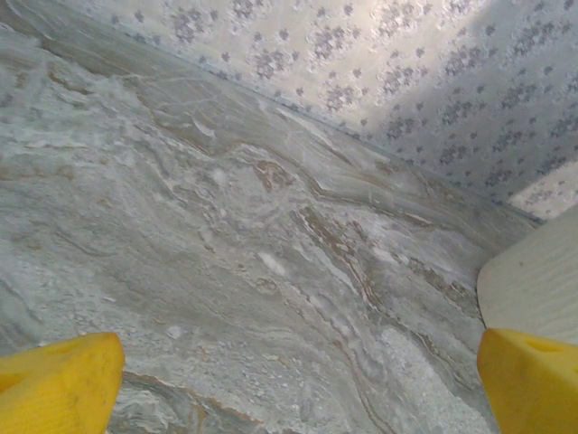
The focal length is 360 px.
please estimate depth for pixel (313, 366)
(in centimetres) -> Approximately 31.0cm.
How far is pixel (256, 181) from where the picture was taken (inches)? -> Roughly 15.9in.
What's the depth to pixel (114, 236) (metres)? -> Roughly 0.292m.
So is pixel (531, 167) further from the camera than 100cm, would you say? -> Nope
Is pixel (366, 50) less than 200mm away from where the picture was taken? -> Nope
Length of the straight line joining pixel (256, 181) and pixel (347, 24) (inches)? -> Around 9.4in, point to point.
